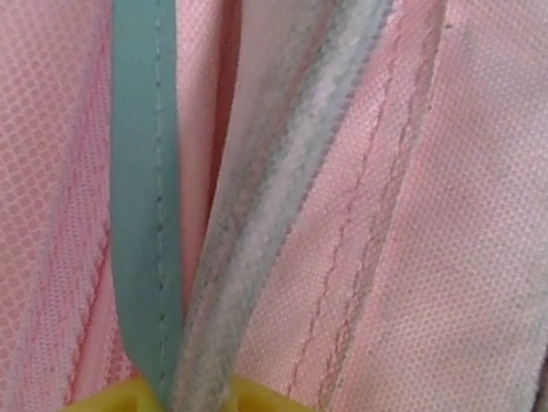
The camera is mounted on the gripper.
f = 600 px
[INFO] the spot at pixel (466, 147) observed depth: 116 millimetres
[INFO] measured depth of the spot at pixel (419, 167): 115 millimetres
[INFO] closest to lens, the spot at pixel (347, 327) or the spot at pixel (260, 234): the spot at pixel (260, 234)
